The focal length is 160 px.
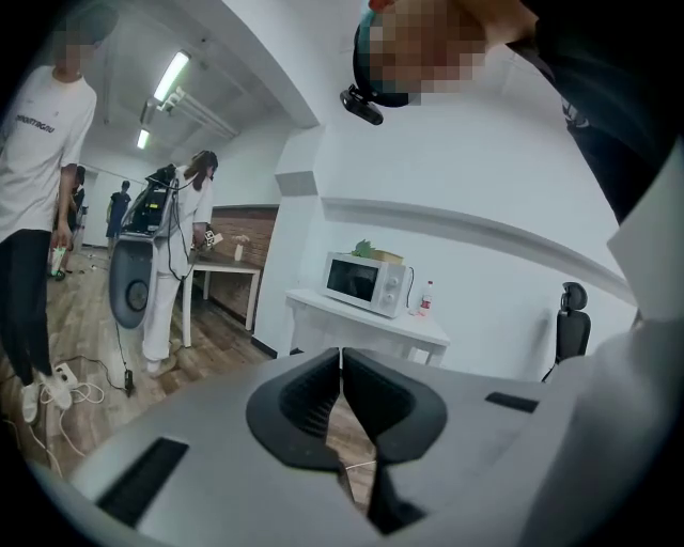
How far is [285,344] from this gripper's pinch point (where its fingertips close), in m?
0.864

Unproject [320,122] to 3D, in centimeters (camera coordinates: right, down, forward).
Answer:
(-17.1, -129.9, 110.0)

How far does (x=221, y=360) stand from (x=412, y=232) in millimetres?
1817

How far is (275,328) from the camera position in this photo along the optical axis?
131.9cm

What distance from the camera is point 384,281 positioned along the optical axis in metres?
0.701

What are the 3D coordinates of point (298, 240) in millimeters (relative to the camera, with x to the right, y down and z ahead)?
(-333, -247, 1273)

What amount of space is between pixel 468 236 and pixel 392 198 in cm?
63.3

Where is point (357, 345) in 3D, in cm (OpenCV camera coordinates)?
(14.4, 60.7, 123.9)

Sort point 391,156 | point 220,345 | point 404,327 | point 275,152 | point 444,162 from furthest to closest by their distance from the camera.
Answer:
1. point 275,152
2. point 220,345
3. point 391,156
4. point 444,162
5. point 404,327

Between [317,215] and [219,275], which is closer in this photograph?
[317,215]

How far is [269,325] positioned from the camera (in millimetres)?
1339

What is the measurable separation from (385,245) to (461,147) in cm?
100.1

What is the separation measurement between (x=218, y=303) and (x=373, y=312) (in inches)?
88.89

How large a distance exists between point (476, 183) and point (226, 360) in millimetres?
2331

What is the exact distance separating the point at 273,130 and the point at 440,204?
7.489ft

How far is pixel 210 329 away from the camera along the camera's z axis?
138.1 cm

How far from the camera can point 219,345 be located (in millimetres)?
1206

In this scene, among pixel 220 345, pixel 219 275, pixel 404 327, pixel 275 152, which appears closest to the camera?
pixel 404 327

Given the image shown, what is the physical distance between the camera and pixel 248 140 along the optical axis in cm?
185.5

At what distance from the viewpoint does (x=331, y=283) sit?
858mm

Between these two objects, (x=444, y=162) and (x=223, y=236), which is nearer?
(x=444, y=162)

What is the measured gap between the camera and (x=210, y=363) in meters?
0.945

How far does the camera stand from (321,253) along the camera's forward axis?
54.53 inches

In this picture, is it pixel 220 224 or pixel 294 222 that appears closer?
pixel 294 222

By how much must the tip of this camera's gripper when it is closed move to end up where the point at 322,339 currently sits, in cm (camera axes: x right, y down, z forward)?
(-16.2, 54.6, 124.2)

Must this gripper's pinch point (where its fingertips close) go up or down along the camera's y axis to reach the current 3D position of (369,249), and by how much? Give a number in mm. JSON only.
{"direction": "up", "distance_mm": 182}

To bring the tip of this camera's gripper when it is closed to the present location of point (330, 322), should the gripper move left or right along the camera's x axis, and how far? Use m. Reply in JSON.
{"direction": "left", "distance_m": 0.084}
